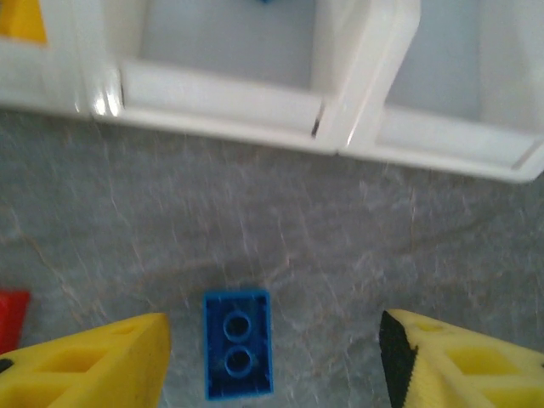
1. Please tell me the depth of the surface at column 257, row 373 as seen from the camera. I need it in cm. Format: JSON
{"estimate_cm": 15.9}
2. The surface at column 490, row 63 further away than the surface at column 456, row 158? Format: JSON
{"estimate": true}
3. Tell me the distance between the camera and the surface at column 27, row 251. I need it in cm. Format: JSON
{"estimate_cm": 16.5}
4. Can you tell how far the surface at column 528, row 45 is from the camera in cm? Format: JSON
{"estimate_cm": 18.4}
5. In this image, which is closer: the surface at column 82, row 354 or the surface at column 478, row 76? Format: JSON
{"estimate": "surface at column 82, row 354"}
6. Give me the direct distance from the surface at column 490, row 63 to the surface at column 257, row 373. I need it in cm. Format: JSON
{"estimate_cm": 23.4}
